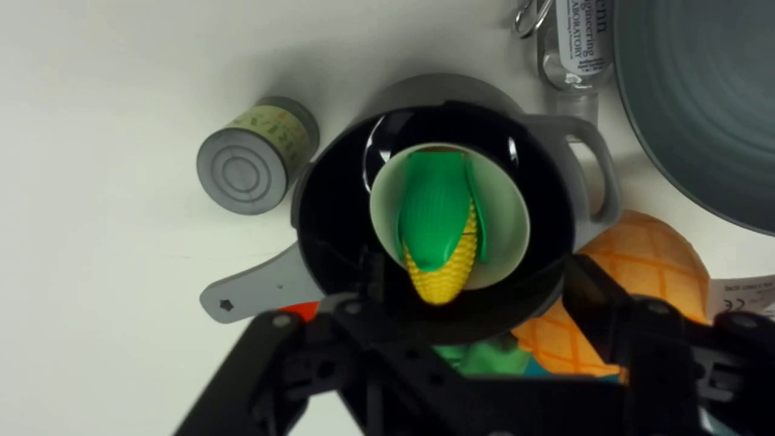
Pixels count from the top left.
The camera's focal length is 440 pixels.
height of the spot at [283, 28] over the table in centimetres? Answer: 0.0
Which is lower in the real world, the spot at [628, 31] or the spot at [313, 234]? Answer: spot at [628, 31]
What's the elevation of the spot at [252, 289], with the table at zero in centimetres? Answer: 7.3
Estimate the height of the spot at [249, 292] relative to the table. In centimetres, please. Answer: 7.3
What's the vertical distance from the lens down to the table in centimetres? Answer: 24.6
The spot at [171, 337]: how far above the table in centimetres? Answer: 0.0
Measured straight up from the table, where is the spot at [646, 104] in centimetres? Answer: 1.9
